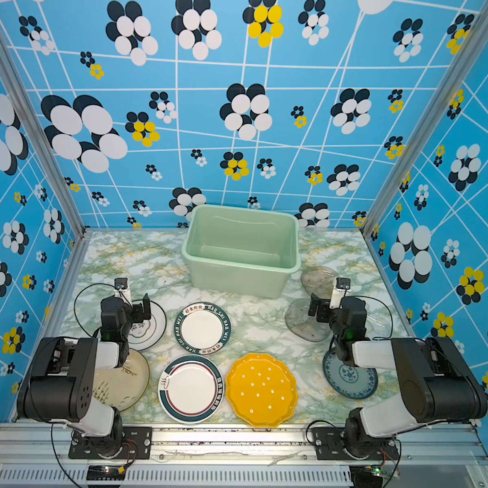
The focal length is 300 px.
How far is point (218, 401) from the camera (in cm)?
80.2
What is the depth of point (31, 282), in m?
0.946
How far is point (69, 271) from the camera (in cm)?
114.8
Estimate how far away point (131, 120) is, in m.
0.924
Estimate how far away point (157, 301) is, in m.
1.010
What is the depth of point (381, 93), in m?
0.865
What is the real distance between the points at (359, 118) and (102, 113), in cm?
78.3
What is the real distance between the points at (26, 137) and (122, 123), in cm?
29.1
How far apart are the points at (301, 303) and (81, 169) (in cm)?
88.5
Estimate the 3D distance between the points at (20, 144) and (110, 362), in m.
0.698
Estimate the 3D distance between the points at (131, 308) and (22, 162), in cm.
54.5
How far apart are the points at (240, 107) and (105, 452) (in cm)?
98.2
